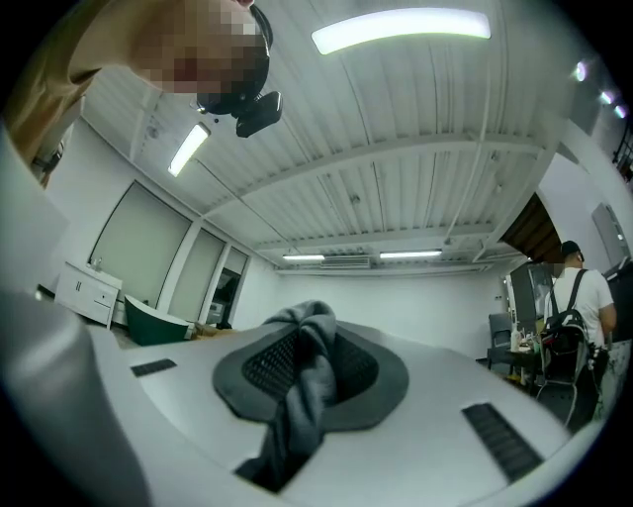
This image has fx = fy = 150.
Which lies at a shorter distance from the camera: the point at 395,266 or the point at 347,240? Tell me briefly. The nearer one is the point at 347,240.
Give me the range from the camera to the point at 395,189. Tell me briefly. I'd say 5.8 feet.
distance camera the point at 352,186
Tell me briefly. Maybe 6.2 feet.
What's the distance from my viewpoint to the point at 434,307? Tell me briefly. Somewhere near 9.3 feet.
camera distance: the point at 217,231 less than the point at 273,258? Yes.
